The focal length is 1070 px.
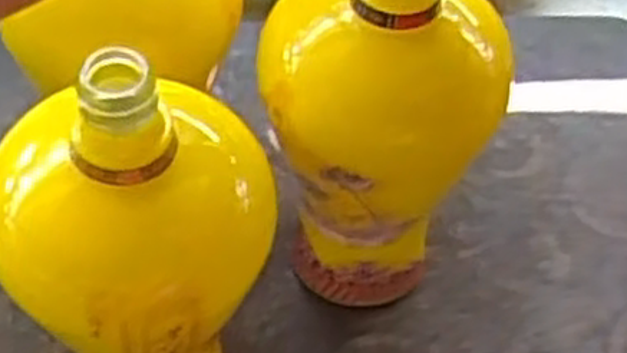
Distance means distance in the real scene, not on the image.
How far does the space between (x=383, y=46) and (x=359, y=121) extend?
31mm

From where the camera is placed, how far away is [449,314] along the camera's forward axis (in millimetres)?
546

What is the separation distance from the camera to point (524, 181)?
0.600 metres

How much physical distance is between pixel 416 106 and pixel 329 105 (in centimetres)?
3.4

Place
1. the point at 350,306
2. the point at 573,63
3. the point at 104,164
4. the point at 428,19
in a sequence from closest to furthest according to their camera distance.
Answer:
the point at 104,164
the point at 428,19
the point at 350,306
the point at 573,63

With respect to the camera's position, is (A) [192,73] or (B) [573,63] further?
(B) [573,63]

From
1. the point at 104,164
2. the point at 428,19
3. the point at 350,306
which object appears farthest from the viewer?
the point at 350,306

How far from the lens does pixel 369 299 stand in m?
0.542

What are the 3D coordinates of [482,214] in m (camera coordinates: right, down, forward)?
(0.093, 0.021, 0.586)

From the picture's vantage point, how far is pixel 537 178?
603mm

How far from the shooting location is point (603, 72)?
0.656 meters

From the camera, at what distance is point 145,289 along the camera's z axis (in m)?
0.370

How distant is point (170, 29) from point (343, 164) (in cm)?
9.2

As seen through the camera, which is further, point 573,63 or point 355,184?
point 573,63

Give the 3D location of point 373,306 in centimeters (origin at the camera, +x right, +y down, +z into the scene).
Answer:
(3.1, 6.6, 54.5)

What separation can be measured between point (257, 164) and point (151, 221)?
0.180 feet

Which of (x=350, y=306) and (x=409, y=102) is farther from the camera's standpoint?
(x=350, y=306)

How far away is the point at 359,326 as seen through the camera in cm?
53.8

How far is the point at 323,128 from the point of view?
0.423 metres

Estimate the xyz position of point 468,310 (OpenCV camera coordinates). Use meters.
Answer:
(0.080, 0.069, 0.549)

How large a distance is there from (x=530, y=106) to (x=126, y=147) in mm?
347

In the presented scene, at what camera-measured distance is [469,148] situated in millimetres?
440

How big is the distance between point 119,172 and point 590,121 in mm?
360
